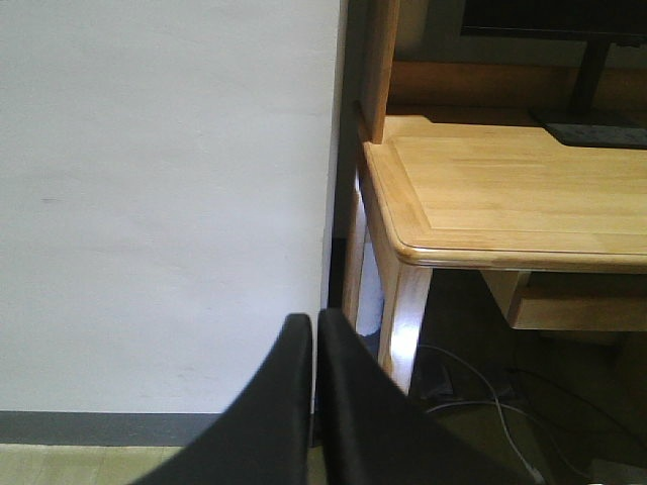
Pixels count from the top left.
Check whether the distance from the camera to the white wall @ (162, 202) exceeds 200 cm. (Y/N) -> N.
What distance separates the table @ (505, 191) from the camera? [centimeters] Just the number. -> 64.7
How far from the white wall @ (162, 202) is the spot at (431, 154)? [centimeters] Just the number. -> 39.8
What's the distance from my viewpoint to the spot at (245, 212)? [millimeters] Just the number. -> 773
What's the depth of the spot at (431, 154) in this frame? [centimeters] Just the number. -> 66.4
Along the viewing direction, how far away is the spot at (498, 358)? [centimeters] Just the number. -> 143.0
